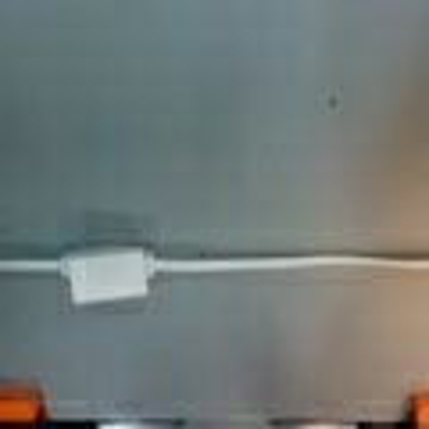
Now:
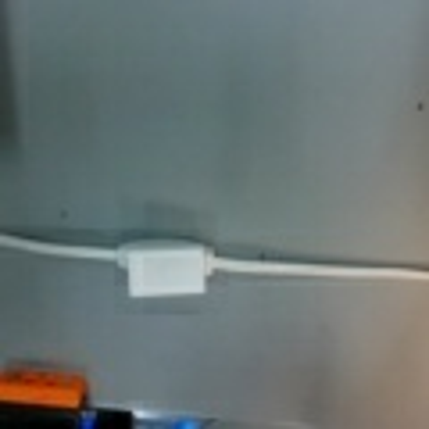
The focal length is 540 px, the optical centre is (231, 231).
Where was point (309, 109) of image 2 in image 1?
[232, 111]
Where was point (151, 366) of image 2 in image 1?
[105, 372]
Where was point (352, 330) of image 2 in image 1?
[295, 320]
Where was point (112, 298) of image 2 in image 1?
[60, 308]
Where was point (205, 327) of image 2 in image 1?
[154, 329]
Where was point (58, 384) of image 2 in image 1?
[13, 398]
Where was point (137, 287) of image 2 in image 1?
[80, 294]
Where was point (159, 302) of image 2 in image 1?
[106, 308]
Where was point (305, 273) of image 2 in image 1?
[245, 268]
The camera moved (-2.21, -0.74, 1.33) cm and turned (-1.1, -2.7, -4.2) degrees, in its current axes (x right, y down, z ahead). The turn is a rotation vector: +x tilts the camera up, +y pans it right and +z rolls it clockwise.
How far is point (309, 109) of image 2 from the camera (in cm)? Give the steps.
Same point in image 1: (232, 111)
Lens distortion: small
With the camera's turn undone = (232, 111) rotated by (1.1, 2.7, 4.2) degrees = (267, 101)
Disparity in x = 267 - 309 = -42 px
Pixels from centre = 267 - 231 = 36 px
Depth = (focal length × move right - pixels from centre × move ahead) / disparity = (540 × (-2.21) - 36 × 1.33) / (-42) = (-1193.4 - 47.88) / (-42) = -1241.28 / (-42) = 29.6 cm
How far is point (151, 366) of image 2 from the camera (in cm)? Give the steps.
Same point in image 1: (105, 372)
Lens distortion: small
With the camera's turn undone = (105, 372) rotated by (1.1, 2.7, 4.2) degrees = (123, 351)
Disparity in x = 123 - 151 = -28 px
Pixels from centre = 123 - 231 = -108 px
Depth = (focal length × move right - pixels from centre × move ahead) / disparity = (540 × (-2.21) - (-108) × 1.33) / (-28) = (-1193.4 - (-143.64)) / (-28) = -1049.76 / (-28) = 37.5 cm
